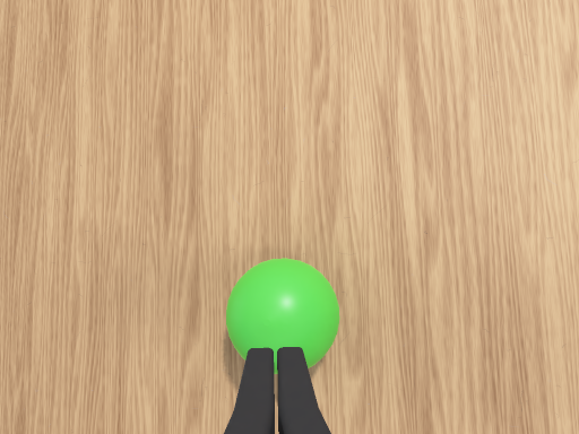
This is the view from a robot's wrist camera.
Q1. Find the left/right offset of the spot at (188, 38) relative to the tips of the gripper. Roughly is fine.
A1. left by 6 centimetres

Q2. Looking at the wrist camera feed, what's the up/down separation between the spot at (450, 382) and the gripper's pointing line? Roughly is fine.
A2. down by 8 centimetres

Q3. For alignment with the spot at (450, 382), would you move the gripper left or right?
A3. right

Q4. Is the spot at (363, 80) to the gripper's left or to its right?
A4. right

